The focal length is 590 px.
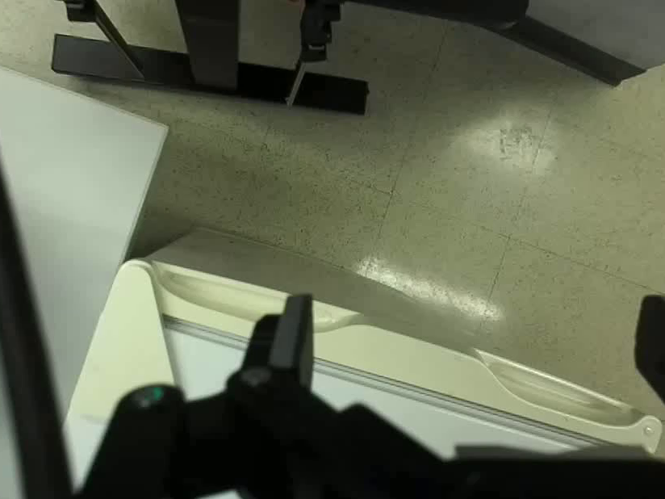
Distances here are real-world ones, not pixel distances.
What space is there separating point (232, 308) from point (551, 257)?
1204mm

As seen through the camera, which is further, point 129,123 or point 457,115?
point 457,115

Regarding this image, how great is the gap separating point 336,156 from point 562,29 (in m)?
0.592

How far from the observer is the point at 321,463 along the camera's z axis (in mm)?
90

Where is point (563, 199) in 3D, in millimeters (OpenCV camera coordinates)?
(591, -127, 1485)

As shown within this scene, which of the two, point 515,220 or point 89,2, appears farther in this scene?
point 515,220

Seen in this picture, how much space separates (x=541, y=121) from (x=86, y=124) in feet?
3.873

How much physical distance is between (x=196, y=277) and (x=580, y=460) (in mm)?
396

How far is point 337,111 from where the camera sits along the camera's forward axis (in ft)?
4.446

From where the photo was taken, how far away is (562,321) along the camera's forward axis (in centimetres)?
150.3

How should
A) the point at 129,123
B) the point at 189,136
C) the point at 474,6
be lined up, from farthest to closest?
the point at 189,136
the point at 129,123
the point at 474,6

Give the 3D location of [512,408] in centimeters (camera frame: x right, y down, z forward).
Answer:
(14.9, 13.1, 47.9)

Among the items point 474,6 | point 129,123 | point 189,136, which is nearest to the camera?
point 474,6

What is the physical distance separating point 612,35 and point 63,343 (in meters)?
1.263

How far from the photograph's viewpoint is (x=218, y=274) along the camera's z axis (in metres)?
0.499

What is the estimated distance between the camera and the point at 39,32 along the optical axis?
4.368 feet

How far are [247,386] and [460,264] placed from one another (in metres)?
1.385

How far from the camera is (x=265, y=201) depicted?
4.562 ft

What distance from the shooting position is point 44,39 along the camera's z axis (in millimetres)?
1333

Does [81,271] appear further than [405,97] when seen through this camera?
No

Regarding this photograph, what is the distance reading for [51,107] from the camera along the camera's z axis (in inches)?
23.07

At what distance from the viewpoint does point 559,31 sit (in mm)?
1350

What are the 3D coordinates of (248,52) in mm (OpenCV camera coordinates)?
(-191, -450, 1367)
